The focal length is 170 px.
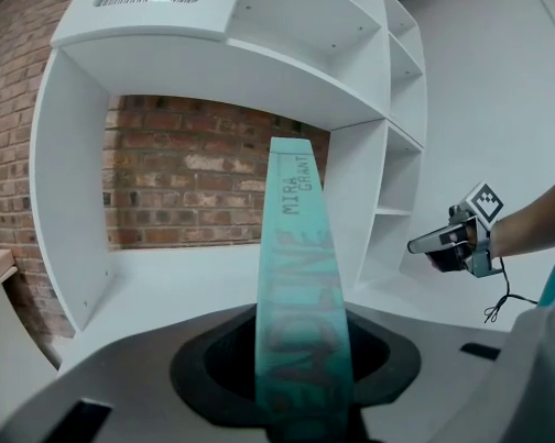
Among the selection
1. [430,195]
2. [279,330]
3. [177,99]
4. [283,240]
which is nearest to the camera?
[279,330]

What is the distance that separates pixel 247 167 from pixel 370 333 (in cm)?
56.4

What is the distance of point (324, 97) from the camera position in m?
0.322

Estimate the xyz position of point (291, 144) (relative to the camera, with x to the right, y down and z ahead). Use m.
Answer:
(0.011, -0.064, 0.131)

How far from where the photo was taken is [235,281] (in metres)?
0.457

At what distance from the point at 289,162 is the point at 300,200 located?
3.5cm

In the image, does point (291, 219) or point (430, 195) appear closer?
point (291, 219)

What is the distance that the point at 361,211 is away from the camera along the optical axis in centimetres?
44.0

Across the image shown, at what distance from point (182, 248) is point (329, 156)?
600mm

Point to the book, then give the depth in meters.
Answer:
[300, 298], 0.071 meters

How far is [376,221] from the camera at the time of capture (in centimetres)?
65.0

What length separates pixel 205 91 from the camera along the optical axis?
0.342 m

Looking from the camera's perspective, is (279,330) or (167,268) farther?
(167,268)

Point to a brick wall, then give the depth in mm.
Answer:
(196, 176), 494 mm

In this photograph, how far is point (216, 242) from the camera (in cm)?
57.8

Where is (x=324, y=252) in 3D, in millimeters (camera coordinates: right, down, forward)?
(25, 16, 85)

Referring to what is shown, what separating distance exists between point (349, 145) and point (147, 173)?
24.76 inches

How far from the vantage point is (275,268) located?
0.081 m

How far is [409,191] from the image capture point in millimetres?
518
